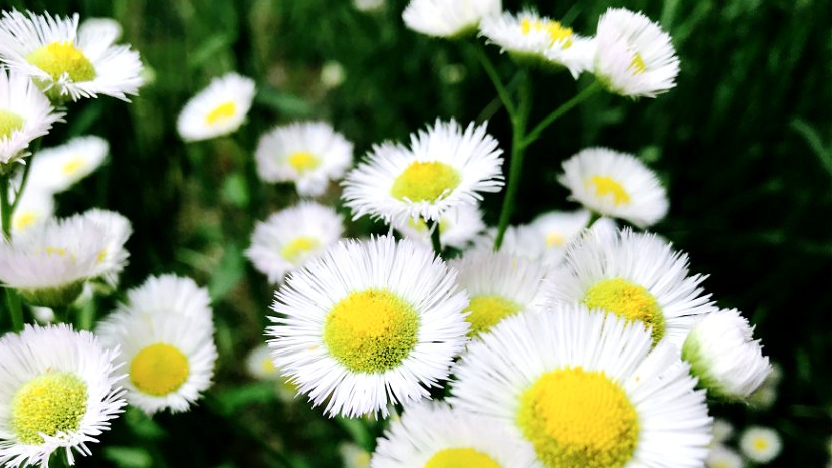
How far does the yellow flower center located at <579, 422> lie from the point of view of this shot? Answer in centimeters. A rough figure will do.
8 centimeters
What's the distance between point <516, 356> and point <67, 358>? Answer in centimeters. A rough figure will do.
4 centimeters
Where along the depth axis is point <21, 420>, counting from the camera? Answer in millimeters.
90 millimeters
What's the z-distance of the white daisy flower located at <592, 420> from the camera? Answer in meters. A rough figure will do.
0.08 meters
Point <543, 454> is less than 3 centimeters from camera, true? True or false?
False
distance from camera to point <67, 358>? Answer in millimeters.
93 millimeters
